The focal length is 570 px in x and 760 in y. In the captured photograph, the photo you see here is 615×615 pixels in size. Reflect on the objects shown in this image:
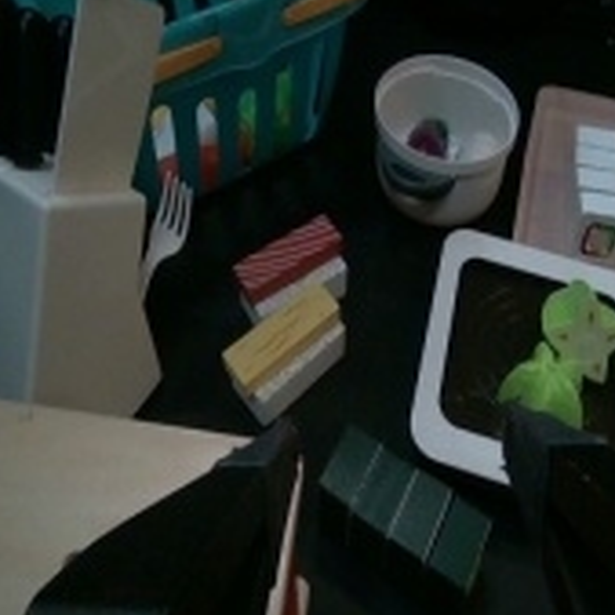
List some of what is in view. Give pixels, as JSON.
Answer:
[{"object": "small bowl", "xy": [449, 114]}, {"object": "white knife block", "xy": [30, 241]}, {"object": "wooden box", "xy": [5, 533]}, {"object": "white fork", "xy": [161, 223]}]

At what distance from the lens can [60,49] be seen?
26.9 centimetres

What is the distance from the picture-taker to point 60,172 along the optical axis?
0.941 ft

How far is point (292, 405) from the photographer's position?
39.4cm

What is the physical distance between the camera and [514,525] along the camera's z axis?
0.34 meters
